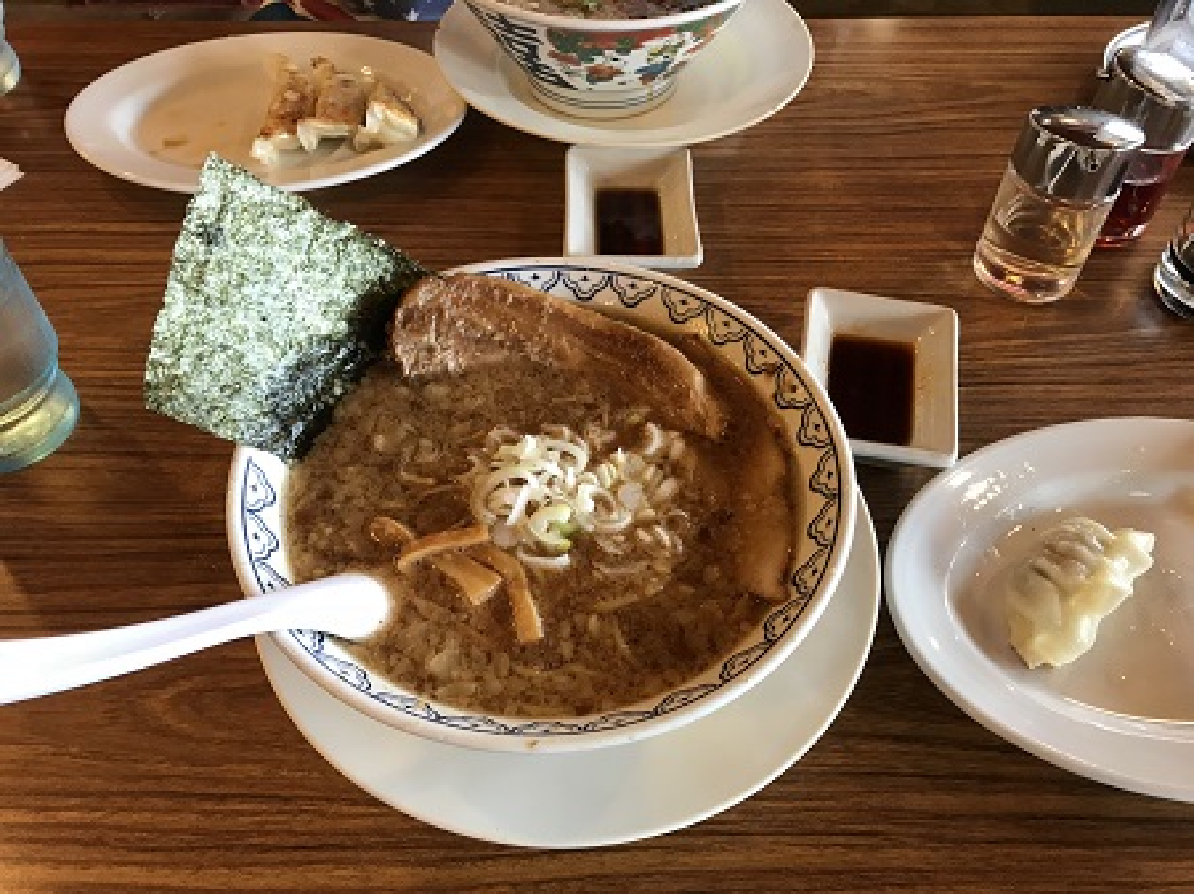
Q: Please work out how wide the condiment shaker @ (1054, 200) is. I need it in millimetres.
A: 47 millimetres
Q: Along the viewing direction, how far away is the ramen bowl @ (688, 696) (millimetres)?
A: 490 millimetres
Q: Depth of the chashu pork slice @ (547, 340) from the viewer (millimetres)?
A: 588 millimetres
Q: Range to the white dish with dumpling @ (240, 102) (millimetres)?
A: 777 millimetres
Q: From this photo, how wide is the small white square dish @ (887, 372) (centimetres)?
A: 6.0 centimetres
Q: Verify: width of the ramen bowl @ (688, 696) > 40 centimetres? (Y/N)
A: N
